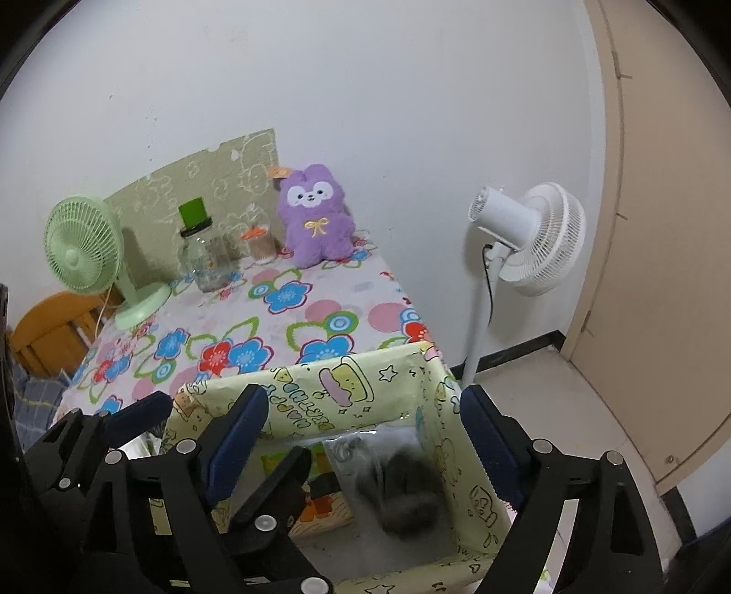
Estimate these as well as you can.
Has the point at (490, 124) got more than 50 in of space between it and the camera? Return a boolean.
False
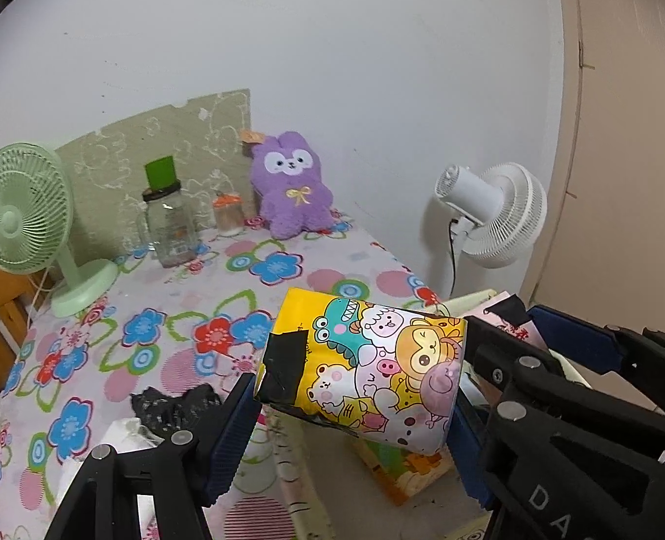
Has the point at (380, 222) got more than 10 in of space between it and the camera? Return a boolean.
True
